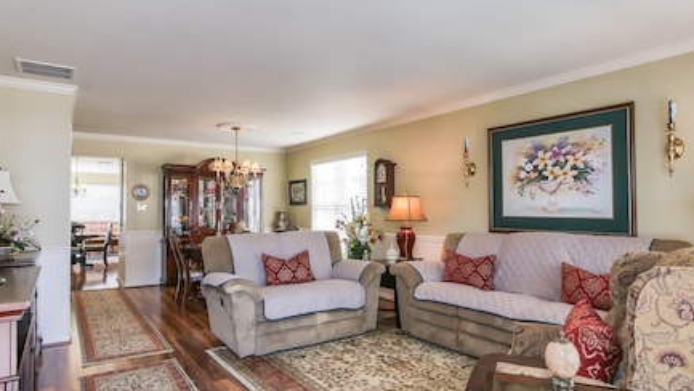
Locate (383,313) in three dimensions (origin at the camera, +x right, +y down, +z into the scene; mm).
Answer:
(423, 1390, 4955)

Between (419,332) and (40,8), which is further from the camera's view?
(419,332)

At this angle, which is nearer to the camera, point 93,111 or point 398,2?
point 398,2

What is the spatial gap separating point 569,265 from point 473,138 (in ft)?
5.79

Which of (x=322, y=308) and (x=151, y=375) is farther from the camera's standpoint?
(x=322, y=308)

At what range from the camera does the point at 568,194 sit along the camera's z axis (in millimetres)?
3857

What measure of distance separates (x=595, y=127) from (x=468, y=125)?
1.31 m

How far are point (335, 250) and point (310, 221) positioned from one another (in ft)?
9.83

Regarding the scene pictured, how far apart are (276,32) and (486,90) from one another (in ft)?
7.84

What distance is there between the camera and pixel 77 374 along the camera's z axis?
306 centimetres

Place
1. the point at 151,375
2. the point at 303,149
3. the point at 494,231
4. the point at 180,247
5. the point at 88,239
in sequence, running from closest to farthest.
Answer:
1. the point at 151,375
2. the point at 494,231
3. the point at 180,247
4. the point at 303,149
5. the point at 88,239

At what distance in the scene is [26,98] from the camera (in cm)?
379

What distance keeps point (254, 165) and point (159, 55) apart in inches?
161

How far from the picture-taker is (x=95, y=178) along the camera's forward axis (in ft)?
37.6

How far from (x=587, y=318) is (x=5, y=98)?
15.5 ft

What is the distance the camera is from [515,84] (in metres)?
4.14

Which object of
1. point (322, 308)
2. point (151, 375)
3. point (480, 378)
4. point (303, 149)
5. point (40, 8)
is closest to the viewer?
point (480, 378)

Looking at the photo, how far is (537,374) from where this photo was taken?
172cm

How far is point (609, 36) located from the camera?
308 cm

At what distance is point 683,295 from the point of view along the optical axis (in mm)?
1432

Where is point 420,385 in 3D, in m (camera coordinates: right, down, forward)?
(0.50, 1.31, 2.90)

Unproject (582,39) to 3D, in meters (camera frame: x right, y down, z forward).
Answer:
(1.67, -1.11, 3.12)

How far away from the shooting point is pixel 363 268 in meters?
4.13
